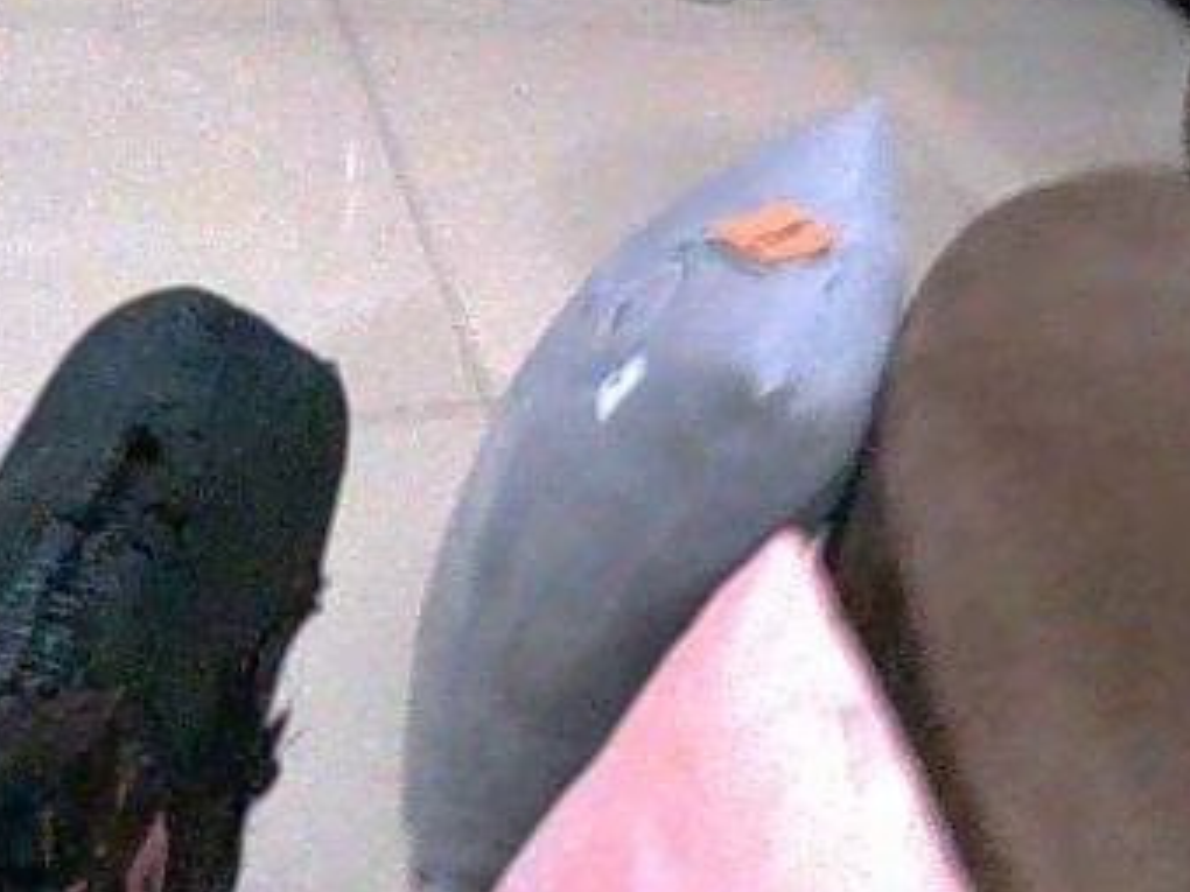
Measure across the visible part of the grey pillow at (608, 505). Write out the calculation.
True size: about 37.0 cm
Edge pixels: (407, 733), (894, 183)
Size in the image = sqrt((894 - 407)^2 + (733 - 183)^2) = 735 px
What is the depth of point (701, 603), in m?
0.59
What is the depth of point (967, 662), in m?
0.47
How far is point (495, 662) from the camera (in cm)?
65.5
